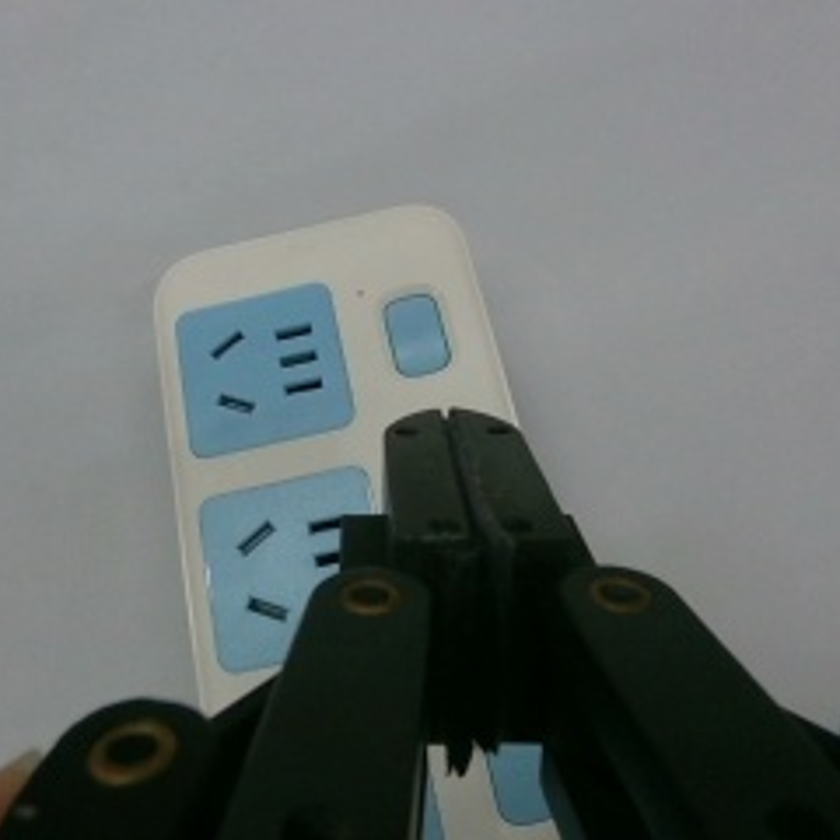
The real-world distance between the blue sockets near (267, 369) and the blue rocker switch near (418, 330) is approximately 0.03 m.
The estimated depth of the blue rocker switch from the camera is 0.16 m.
